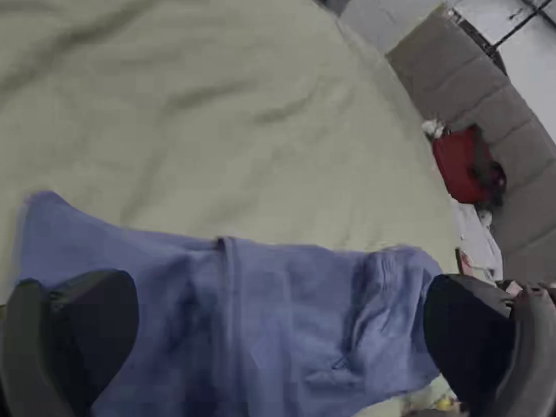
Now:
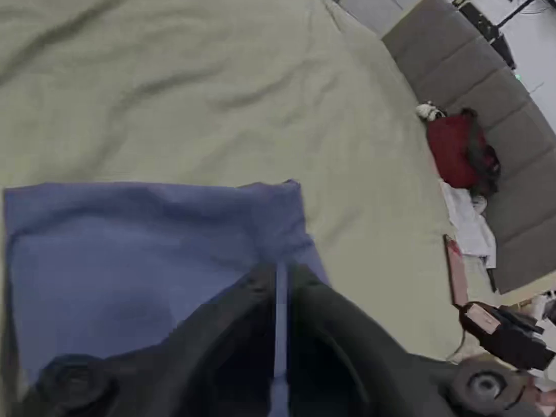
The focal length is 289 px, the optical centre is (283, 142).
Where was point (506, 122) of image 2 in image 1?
[511, 137]
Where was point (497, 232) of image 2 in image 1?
[503, 245]
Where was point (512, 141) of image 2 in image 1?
[516, 157]
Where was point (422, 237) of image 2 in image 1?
[440, 252]
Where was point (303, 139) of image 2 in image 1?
[332, 156]
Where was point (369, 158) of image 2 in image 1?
[389, 175]
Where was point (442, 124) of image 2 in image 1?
[449, 141]
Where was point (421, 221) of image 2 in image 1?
[437, 237]
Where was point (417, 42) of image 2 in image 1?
[422, 60]
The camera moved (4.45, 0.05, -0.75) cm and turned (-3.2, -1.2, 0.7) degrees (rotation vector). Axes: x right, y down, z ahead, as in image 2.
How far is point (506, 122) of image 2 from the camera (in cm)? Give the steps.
In image 1: (511, 137)
Lens distortion: too large to triangulate
Depth by eye ≈ 72.5 cm
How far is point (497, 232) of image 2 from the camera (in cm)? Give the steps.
In image 1: (503, 245)
Lens distortion: too large to triangulate
Depth by eye ≈ 68.4 cm
